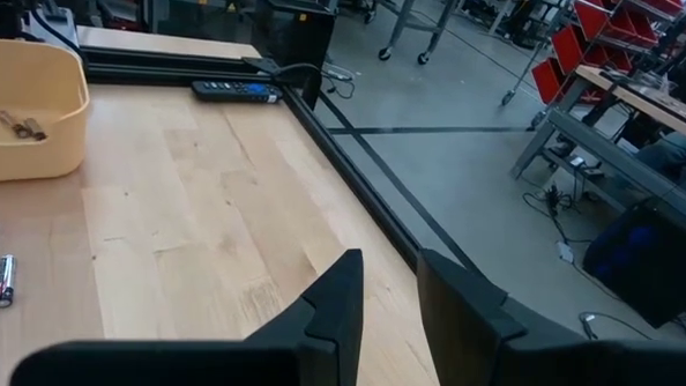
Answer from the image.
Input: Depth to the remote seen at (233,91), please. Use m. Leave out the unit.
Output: 0.579
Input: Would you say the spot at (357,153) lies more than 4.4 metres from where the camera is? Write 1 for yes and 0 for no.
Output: 0
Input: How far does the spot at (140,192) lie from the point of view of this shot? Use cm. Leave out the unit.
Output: 39.7
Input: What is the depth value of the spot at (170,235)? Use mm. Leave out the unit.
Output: 368
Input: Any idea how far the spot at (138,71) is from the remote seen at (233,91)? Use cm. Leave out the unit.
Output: 13.3
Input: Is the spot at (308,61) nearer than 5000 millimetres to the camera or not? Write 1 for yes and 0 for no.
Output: 1
